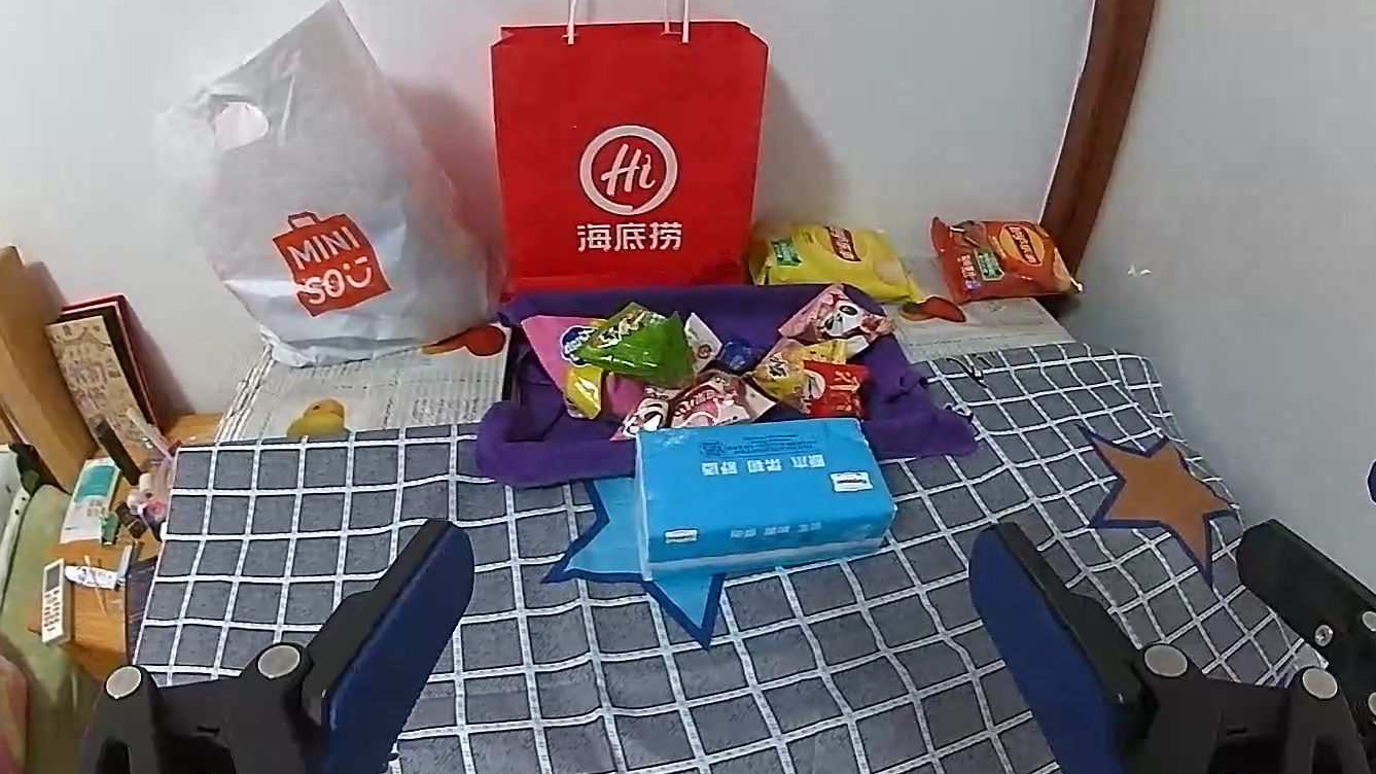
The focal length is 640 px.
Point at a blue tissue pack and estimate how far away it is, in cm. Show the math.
Location: (757, 490)
Edge pixels: (637, 505), (887, 488)
Apparent size = √((887 - 637)² + (505 - 488)²) = 251 px
Physical size ≈ 15.5 cm
Distance = focal length × physical size / apparent size = 640 × 15.5 / 251 = 39.5 cm
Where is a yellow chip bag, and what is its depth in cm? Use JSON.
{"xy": [830, 258], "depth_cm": 65.8}
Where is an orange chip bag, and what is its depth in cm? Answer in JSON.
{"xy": [1006, 258], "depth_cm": 70.6}
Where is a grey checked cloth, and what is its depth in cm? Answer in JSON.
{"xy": [733, 746], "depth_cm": 28.7}
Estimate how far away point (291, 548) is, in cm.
35.8
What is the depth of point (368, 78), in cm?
41.2
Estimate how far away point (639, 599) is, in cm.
37.0
